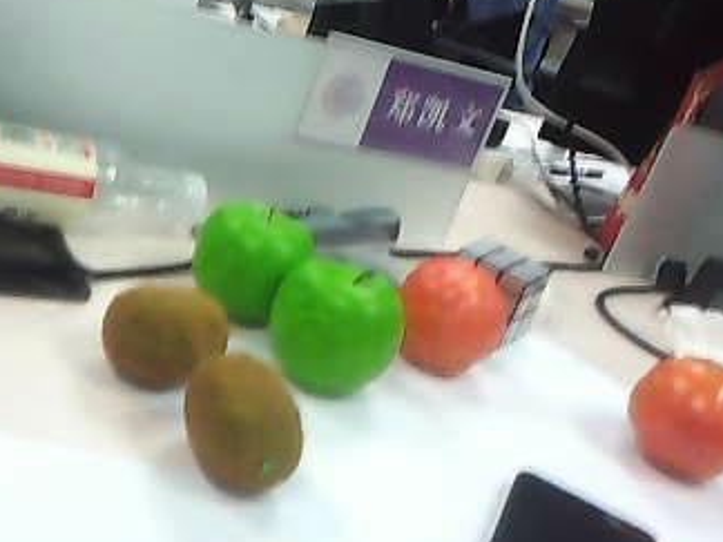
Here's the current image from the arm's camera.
farther one between the kiwi located at [161, 326] and the plastic bottle - the plastic bottle
grip width for the kiwi located at [161, 326] - 7 centimeters
the fruit located at [239, 409] width - 5 centimeters
